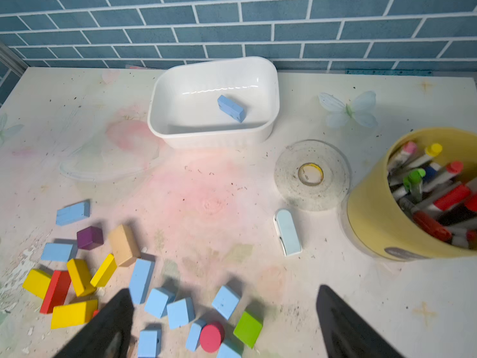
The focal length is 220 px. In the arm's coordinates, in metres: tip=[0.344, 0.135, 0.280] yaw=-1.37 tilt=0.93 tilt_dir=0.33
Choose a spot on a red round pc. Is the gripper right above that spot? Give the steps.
Red round pc: pixel (212, 337)
Where the gripper would land: (250, 289)
Offset right in the picture ≈ -0.055 m
Offset up in the picture ≈ -0.054 m
Picture right, in the arm's axes = (cos(yaw), sin(yaw)) = (cos(-1.37), sin(-1.37)) = (0.199, -0.980)
Picture up, in the arm's axes = (-sin(yaw), cos(yaw)) = (0.980, 0.199)
Move = offset right * picture right + offset up * picture up = -0.055 * (0.199, -0.980) + (-0.054) * (0.980, 0.199) = (-0.064, 0.043) m
Goal = tip + move = (0.344, 0.135) + (-0.064, 0.043) = (0.280, 0.178) m
Distance to move = sqrt((-0.064)^2 + 0.043^2) = 0.077 m
Lined up (within 0.02 m)? 0.077 >= 0.02, so no
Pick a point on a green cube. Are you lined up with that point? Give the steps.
Green cube: pixel (247, 329)
Where the gripper would land: (250, 289)
Offset right in the picture ≈ -0.006 m
Offset up in the picture ≈ -0.045 m
Picture right, in the arm's axes = (cos(yaw), sin(yaw)) = (cos(-1.37), sin(-1.37)) = (0.199, -0.980)
Picture up, in the arm's axes = (-sin(yaw), cos(yaw)) = (0.980, 0.199)
Move = offset right * picture right + offset up * picture up = -0.006 * (0.199, -0.980) + (-0.045) * (0.980, 0.199) = (-0.045, -0.003) m
Goal = tip + move = (0.344, 0.135) + (-0.045, -0.003) = (0.299, 0.132) m
Distance to move = sqrt((-0.045)^2 + (-0.003)^2) = 0.045 m
Lined up (within 0.02 m)? 0.045 >= 0.02, so no
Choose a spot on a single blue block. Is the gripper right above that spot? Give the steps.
Single blue block: pixel (231, 108)
Where the gripper would land: (250, 289)
Offset right in the picture ≈ -0.019 m
Offset up in the picture ≈ 0.311 m
Picture right, in the arm's axes = (cos(yaw), sin(yaw)) = (cos(-1.37), sin(-1.37)) = (0.199, -0.980)
Picture up, in the arm's axes = (-sin(yaw), cos(yaw)) = (0.980, 0.199)
Move = offset right * picture right + offset up * picture up = -0.019 * (0.199, -0.980) + 0.311 * (0.980, 0.199) = (0.301, 0.081) m
Goal = tip + move = (0.344, 0.135) + (0.301, 0.081) = (0.645, 0.216) m
Distance to move = sqrt(0.301^2 + 0.081^2) = 0.312 m
Lined up (within 0.02 m)? 0.312 >= 0.02, so no
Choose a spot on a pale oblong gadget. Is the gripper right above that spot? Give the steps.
Pale oblong gadget: pixel (287, 233)
Where the gripper would land: (250, 289)
Offset right in the picture ≈ 0.060 m
Offset up in the picture ≈ 0.070 m
Picture right, in the arm's axes = (cos(yaw), sin(yaw)) = (cos(-1.37), sin(-1.37)) = (0.199, -0.980)
Picture up, in the arm's axes = (-sin(yaw), cos(yaw)) = (0.980, 0.199)
Move = offset right * picture right + offset up * picture up = 0.060 * (0.199, -0.980) + 0.070 * (0.980, 0.199) = (0.081, -0.045) m
Goal = tip + move = (0.344, 0.135) + (0.081, -0.045) = (0.425, 0.090) m
Distance to move = sqrt(0.081^2 + (-0.045)^2) = 0.093 m
Lined up (within 0.02 m)? 0.093 >= 0.02, so no
